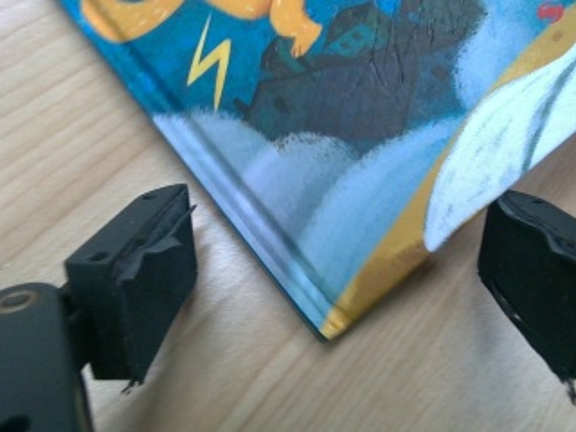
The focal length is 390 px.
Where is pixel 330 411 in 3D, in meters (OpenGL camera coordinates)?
(0.010, -0.046, -0.092)

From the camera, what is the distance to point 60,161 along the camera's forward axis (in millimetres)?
114

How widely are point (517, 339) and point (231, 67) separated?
10.6 cm

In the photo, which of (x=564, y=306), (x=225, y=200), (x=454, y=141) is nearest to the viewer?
(x=564, y=306)

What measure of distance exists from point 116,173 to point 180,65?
37mm

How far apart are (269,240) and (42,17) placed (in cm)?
11.1

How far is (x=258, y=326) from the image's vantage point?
0.324ft

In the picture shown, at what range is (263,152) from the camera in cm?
9.7

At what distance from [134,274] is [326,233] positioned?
43 millimetres

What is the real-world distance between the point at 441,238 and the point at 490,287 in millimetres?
19

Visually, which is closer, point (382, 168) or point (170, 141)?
point (382, 168)

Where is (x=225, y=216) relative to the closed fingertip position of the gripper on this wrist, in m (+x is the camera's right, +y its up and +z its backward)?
(-0.029, -0.005, -0.003)

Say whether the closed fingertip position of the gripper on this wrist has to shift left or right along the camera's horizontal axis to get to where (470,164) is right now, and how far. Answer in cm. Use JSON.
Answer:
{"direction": "right", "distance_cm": 3.1}

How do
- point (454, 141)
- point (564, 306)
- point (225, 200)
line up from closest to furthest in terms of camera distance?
point (564, 306) < point (454, 141) < point (225, 200)

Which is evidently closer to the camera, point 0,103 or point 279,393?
point 279,393

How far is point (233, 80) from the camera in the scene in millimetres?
102

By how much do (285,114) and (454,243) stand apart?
61mm

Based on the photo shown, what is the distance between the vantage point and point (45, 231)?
10.6 cm

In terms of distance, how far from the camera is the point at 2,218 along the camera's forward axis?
10.6cm

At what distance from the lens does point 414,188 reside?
88 mm

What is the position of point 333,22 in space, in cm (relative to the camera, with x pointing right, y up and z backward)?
(1.2, 4.9, -9.9)

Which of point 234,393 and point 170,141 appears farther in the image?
point 170,141

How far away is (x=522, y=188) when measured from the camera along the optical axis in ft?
0.393

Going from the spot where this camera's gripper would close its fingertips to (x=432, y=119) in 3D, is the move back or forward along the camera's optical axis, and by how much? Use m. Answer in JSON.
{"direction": "back", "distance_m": 0.018}

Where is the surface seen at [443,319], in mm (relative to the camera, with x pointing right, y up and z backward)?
(42, -28, -102)

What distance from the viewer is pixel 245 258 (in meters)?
0.106

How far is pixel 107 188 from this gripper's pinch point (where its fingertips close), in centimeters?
6.2
